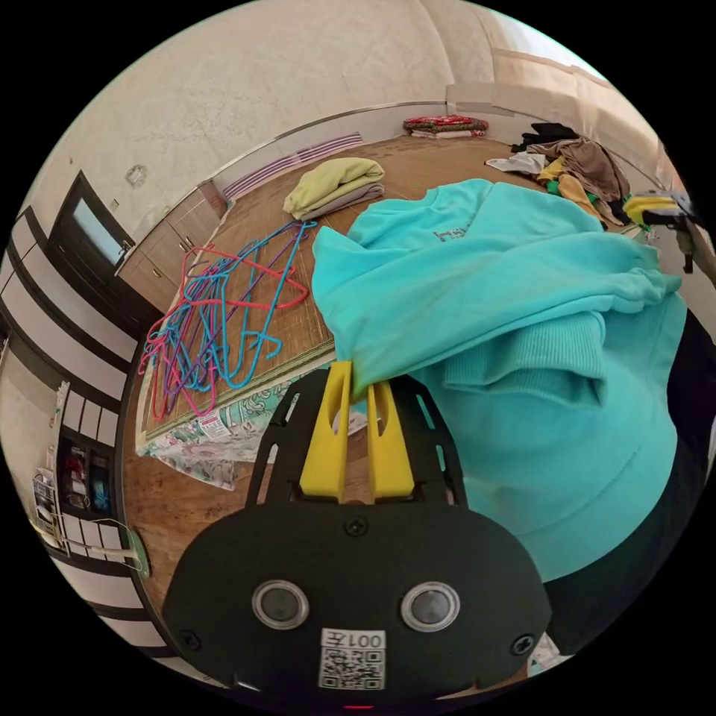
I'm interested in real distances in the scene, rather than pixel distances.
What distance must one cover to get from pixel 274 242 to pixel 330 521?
1.959 ft

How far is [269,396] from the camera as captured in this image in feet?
0.852

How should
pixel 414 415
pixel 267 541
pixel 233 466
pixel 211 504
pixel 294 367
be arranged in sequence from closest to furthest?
pixel 267 541 → pixel 414 415 → pixel 294 367 → pixel 233 466 → pixel 211 504

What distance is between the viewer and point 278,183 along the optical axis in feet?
3.626

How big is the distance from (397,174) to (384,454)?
2.694ft

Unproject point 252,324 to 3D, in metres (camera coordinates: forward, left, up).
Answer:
(0.320, 0.184, 0.065)

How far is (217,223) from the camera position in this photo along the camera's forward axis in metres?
1.155

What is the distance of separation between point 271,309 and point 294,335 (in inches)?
2.28

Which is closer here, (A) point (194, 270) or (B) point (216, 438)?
(B) point (216, 438)

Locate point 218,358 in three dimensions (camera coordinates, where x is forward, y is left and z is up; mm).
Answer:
(301, 238, 8)

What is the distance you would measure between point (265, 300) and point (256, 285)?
0.246ft

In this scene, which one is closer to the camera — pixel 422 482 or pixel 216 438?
pixel 422 482

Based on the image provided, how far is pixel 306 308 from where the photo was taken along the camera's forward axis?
30.3 cm

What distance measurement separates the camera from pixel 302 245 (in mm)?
414

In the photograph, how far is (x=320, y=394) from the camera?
0.311 feet

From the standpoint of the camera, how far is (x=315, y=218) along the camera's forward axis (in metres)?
0.477

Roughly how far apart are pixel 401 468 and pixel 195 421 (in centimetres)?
35.6

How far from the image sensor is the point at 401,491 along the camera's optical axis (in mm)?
61

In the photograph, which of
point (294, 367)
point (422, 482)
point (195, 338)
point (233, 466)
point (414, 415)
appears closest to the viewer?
point (422, 482)

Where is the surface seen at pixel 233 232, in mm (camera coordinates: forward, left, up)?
(728, 577, 582)

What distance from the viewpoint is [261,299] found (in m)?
0.350

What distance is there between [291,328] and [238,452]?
28.2 cm

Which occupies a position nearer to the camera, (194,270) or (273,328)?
(273,328)
